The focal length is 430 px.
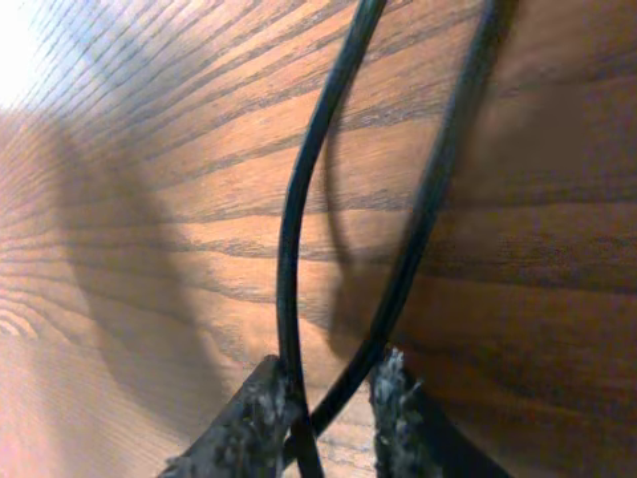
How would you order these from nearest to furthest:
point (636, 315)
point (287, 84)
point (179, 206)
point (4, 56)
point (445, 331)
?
1. point (636, 315)
2. point (445, 331)
3. point (287, 84)
4. point (179, 206)
5. point (4, 56)

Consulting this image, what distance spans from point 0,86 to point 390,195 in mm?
335

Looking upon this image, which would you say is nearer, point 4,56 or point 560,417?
point 560,417

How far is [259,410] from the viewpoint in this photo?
0.226 ft

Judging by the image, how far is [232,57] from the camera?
12.2 centimetres

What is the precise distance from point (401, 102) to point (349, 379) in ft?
0.205

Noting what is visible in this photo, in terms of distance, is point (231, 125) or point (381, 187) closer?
point (381, 187)

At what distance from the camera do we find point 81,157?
211 mm

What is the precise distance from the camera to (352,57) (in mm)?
93

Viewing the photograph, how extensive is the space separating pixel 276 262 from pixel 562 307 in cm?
7.1

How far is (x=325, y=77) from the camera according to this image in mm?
99

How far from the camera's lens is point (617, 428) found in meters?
0.067

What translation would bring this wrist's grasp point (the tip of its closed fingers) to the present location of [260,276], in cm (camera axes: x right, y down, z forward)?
(-1.8, -2.4, 2.9)

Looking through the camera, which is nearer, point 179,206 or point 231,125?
point 231,125

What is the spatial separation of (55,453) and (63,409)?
2.38 inches

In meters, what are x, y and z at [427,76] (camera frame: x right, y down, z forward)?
(0.021, -0.031, 0.082)

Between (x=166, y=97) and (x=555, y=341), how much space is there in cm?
13.7

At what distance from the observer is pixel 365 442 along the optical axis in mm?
104

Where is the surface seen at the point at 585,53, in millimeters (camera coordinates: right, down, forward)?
(41, -28, 64)

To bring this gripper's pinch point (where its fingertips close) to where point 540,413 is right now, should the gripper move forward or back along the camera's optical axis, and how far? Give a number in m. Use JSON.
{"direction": "back", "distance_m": 0.020}

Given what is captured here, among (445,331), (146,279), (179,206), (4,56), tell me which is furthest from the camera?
(4,56)

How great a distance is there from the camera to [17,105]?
0.277 meters

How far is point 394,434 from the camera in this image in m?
0.078

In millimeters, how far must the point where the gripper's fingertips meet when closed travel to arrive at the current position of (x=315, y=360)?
18

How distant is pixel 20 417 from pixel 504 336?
466 mm

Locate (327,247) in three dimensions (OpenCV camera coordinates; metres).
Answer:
(0.002, 0.002, 0.105)

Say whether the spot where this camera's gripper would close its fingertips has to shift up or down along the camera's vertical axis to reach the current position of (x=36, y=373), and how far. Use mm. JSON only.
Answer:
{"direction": "down", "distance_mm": 69}
